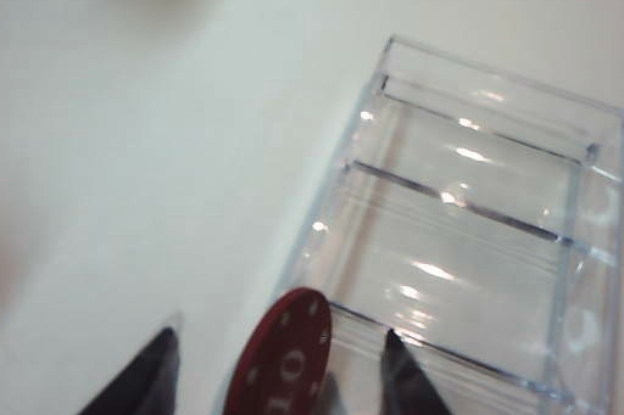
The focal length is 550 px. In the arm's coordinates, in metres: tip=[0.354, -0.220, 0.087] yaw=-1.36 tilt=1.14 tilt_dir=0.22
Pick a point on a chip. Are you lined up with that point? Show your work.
Chip: at (285, 366)
Going straight down, the gripper lands at: (285, 375)
Offset right in the image ≈ 0.000 m
Offset up in the image ≈ 0.003 m
Image right, in the arm's axes = (cos(yaw), sin(yaw)) = (cos(-1.36), sin(-1.36)) = (0.209, -0.978)
Image up, in the arm's axes = (-sin(yaw), cos(yaw)) = (0.978, 0.209)
Move = offset right · image right + offset up · image up = 0.000 · (0.209, -0.978) + 0.003 · (0.978, 0.209) = (0.003, 0.001) m
Goal = tip + move = (0.354, -0.220) + (0.003, 0.001) = (0.357, -0.219) m
Distance to move = √(0.003² + 0.001²) = 0.003 m
Lined up (within 0.02 m)? 0.003 < 0.02, so yes
